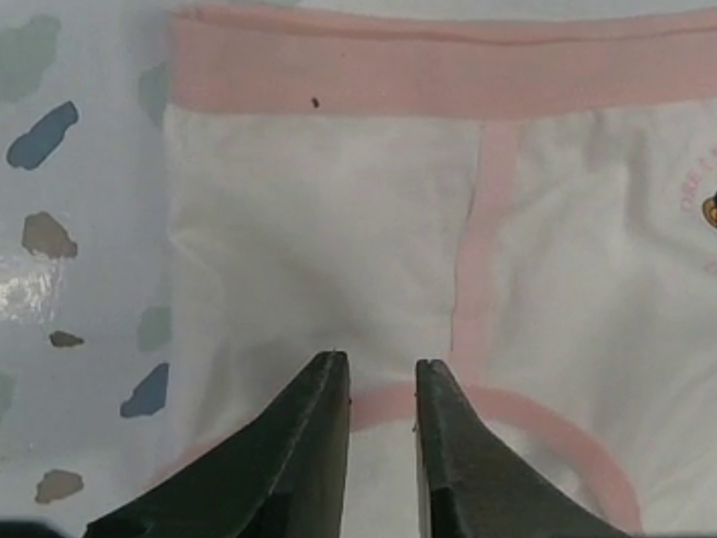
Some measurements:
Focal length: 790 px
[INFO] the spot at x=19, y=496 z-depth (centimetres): 17.6
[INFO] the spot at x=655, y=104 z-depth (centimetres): 17.9
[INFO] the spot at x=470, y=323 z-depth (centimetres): 18.6
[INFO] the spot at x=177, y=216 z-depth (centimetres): 16.5
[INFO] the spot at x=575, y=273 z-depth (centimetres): 18.8
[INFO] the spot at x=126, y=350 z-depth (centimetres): 17.1
